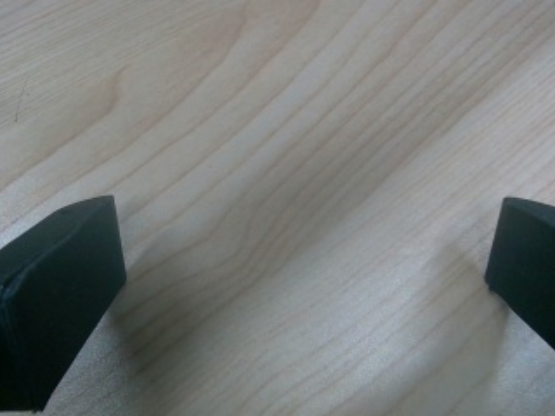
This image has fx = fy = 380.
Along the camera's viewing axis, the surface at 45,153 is 0.14 m out.
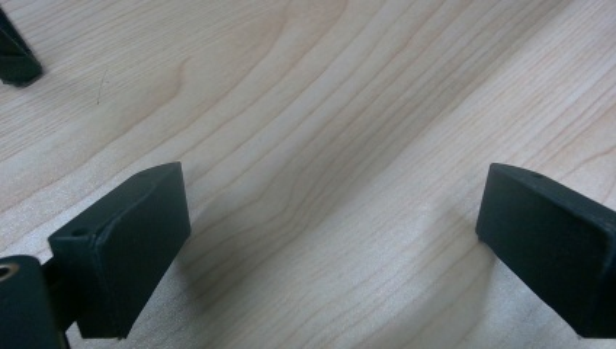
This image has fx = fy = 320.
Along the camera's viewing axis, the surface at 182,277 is 0.13 m out.
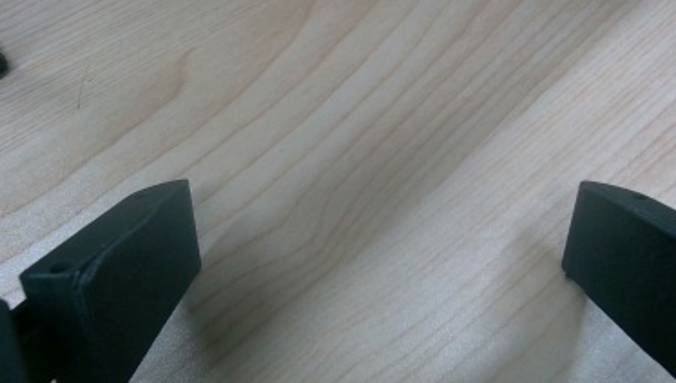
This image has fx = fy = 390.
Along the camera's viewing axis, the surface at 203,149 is 0.15 m out.
